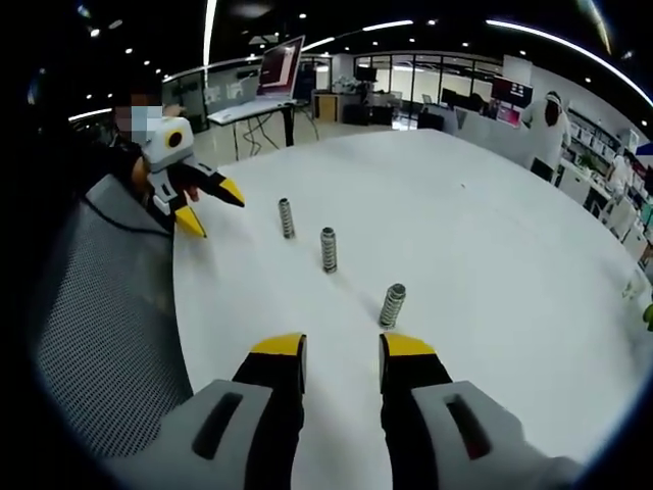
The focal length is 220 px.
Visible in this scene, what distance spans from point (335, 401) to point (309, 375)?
0.033 metres

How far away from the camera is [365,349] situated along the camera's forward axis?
18.0cm

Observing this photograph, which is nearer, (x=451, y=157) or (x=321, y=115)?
(x=451, y=157)

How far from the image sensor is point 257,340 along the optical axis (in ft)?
0.617

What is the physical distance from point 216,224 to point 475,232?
0.449m

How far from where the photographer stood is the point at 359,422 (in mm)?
128

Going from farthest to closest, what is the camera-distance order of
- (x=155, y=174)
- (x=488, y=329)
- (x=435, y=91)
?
(x=435, y=91) → (x=155, y=174) → (x=488, y=329)

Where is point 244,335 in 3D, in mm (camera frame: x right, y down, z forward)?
(-91, 94, 192)

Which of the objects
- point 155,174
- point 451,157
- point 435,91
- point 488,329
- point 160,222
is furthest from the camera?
point 435,91

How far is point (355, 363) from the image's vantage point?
0.170 metres

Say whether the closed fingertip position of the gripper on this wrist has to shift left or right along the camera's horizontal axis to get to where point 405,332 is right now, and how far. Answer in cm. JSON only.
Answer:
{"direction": "right", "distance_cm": 6.6}

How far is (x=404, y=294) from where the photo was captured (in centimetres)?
16.3

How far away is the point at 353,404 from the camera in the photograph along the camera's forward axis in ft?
0.461

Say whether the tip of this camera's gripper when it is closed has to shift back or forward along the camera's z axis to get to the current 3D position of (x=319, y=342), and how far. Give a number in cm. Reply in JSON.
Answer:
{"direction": "forward", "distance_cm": 6.3}

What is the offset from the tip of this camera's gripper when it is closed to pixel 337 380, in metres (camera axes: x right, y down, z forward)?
(-0.002, 0.056, 0.033)

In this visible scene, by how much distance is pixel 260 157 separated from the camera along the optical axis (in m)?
0.612

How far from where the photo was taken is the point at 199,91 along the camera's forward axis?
12.161 ft

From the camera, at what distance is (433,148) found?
2.247ft

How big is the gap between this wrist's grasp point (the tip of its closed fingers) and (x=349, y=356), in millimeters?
65

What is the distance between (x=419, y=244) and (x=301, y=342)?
0.242 m

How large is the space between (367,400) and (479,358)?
0.117 metres

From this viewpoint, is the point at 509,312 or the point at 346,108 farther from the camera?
the point at 346,108

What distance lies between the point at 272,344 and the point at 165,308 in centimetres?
24.6

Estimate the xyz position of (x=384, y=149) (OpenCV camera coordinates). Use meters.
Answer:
(0.159, -0.298, 0.633)

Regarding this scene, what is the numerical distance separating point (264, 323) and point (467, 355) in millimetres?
208

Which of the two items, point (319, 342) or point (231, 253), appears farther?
point (231, 253)

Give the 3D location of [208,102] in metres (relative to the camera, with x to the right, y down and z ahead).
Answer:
(-3.173, -3.543, 3.927)
